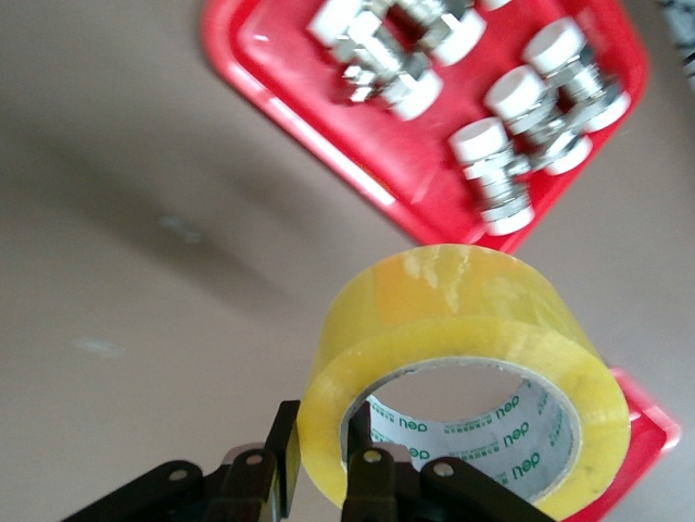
<question>Which is closest to the camera between the point at [408, 152] and the tape at [468, 375]?</question>
<answer>point at [408, 152]</answer>
<question>what depth is the point at [74, 144] at
Use centimetres. Number only.</question>
<answer>30.7</answer>
